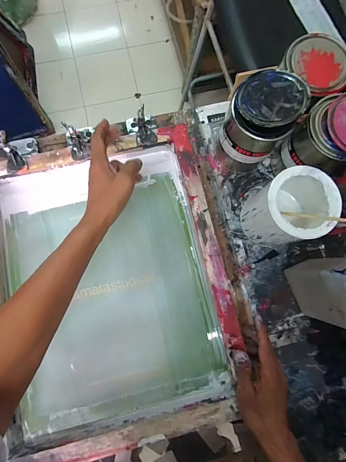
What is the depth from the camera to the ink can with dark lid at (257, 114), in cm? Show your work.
Opposite edges: (292, 73), (225, 169)
True size across the view ≈ 19.8 cm
Size in the image = √((292 - 225)² + (169 - 73)²) = 117 px
Focal length ≈ 260 px
Distance = focal length · true size / size in the image = 260 · 19.8 / 117 = 44.0 cm
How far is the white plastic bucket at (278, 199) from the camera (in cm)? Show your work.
Opposite edges: (241, 209), (342, 209)
True size across the view ≈ 17.8 cm
Size in the image = 342 - 241 = 101 px
Distance = focal length · true size / size in the image = 260 · 17.8 / 101 = 45.8 cm
